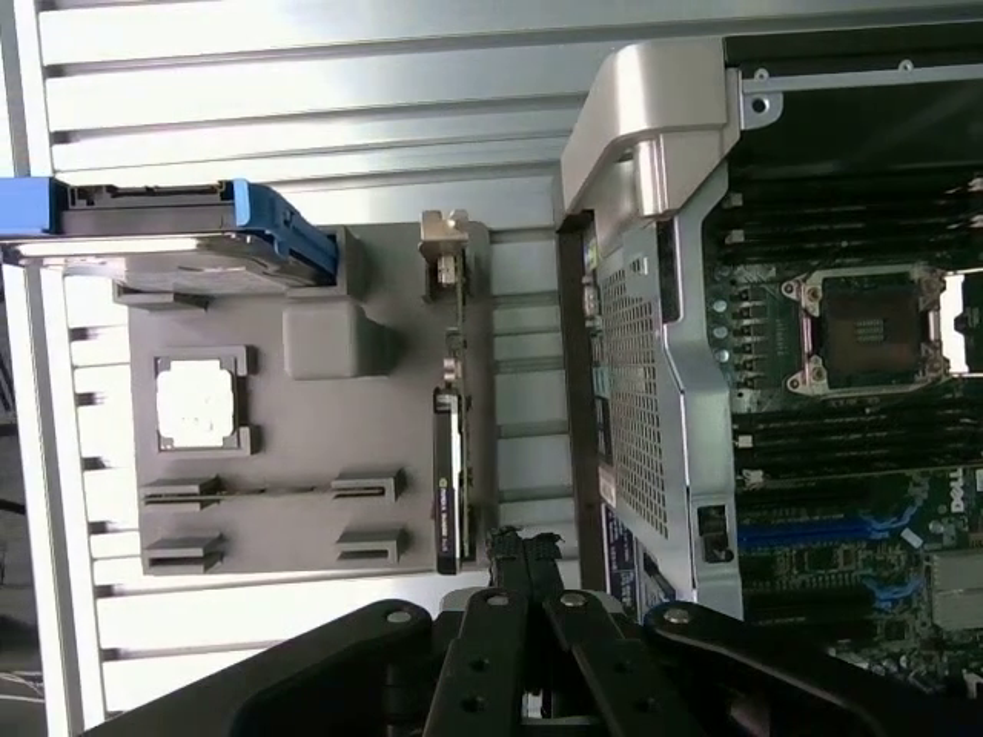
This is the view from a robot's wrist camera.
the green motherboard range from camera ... 0.354 m.
